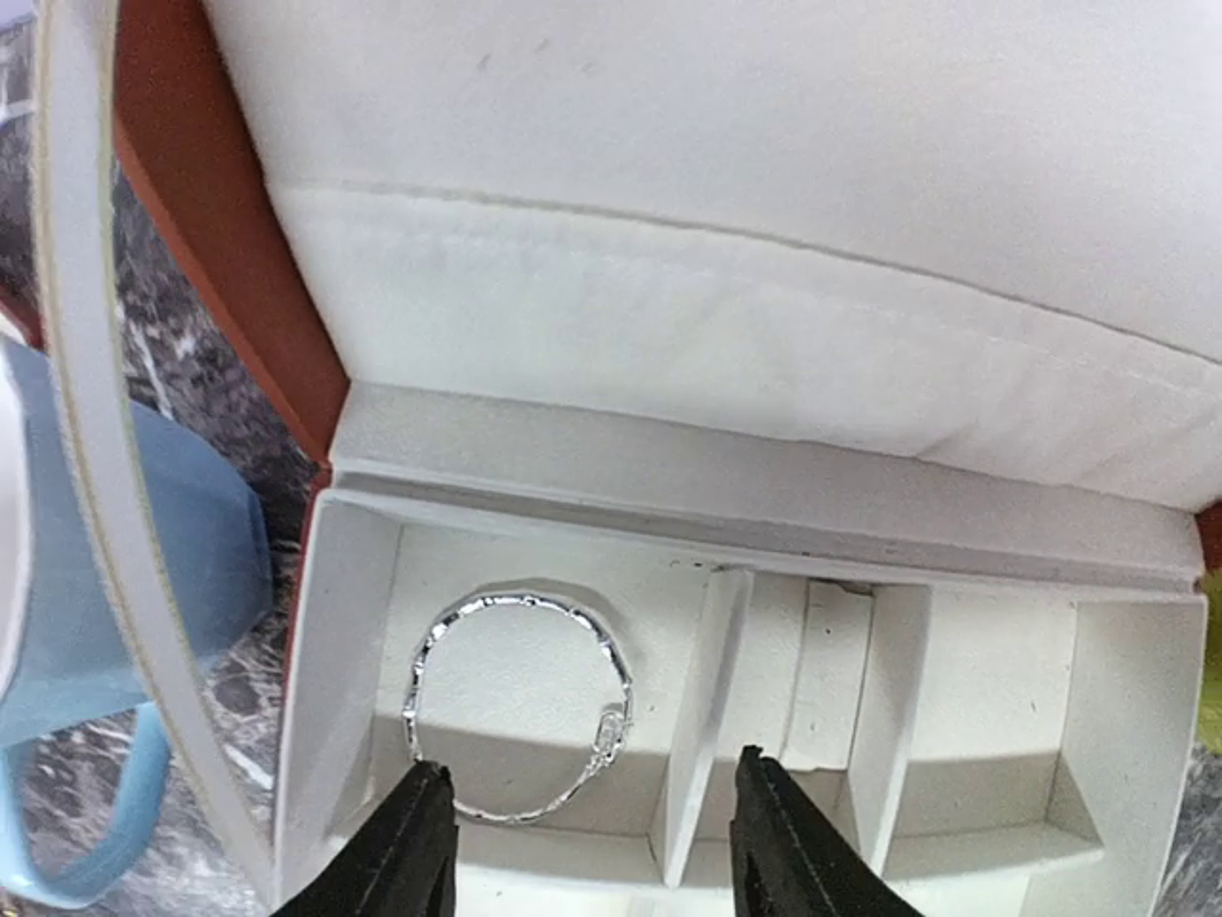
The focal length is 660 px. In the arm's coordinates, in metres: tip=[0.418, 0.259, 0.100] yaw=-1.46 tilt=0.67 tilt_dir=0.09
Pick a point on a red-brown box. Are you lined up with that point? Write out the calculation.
Red-brown box: at (214, 228)
Going straight down, the gripper lands at: (592, 713)
Error right in the image ≈ -0.052 m
Error up in the image ≈ 0.078 m
Image right, in the arm's axes = (cos(yaw), sin(yaw)) = (cos(-1.46), sin(-1.46)) = (0.111, -0.994)
Image up, in the arm's axes = (-sin(yaw), cos(yaw)) = (0.994, 0.111)
Move = error right × image right + error up × image up = -0.052 × (0.111, -0.994) + 0.078 × (0.994, 0.111) = (0.072, 0.060) m
Target = tip + move = (0.418, 0.259) + (0.072, 0.060) = (0.490, 0.319) m
Length of the move = √(0.072² + 0.060²) = 0.094 m
Lined up (within 0.02 m)? 0.094 ≥ 0.02, so no
